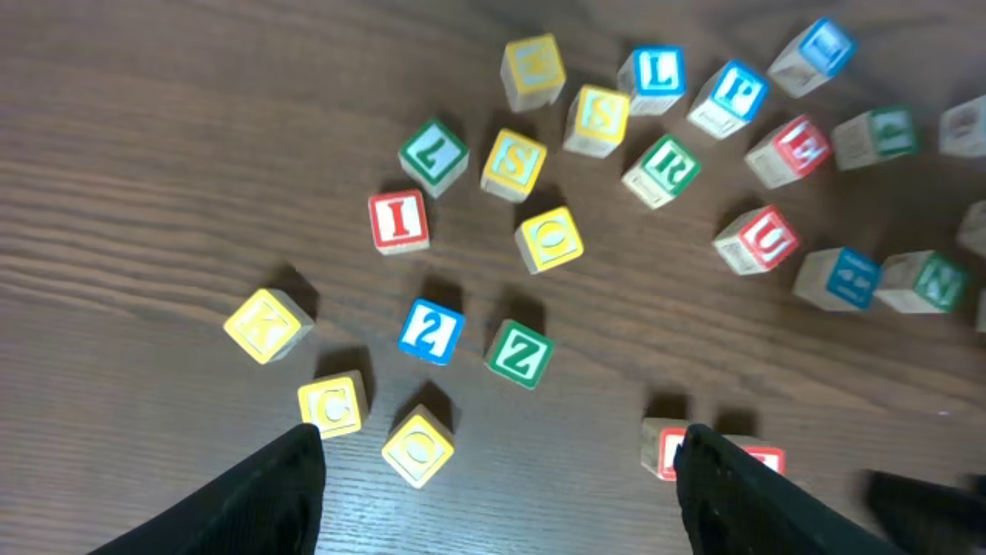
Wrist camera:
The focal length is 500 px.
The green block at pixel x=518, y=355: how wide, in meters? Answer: 0.032 meters
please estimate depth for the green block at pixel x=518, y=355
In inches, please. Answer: 11.1 inches
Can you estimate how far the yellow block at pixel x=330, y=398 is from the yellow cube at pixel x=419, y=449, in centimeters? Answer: 5.6 centimeters
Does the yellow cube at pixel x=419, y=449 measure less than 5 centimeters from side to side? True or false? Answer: true
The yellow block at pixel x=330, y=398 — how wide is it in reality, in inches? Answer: 1.3 inches
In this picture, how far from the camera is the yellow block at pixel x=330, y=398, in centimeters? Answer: 27.0 centimeters
